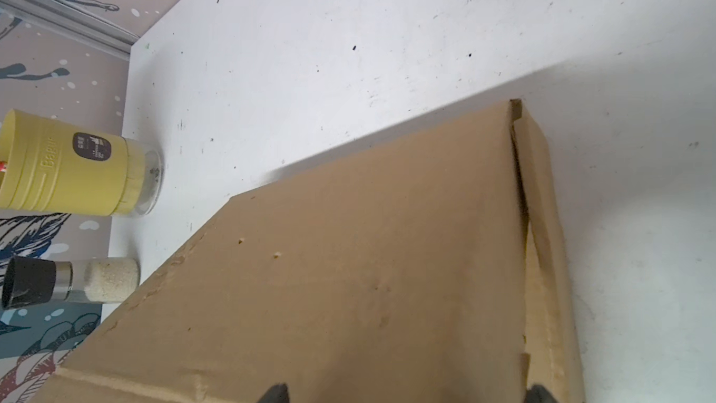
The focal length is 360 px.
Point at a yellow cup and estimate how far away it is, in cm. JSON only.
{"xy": [73, 170], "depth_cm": 44.2}
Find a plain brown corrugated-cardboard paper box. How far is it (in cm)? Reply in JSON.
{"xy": [358, 285], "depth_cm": 14.6}
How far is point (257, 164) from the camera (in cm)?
39.6
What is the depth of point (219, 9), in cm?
49.7
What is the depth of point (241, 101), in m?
0.43
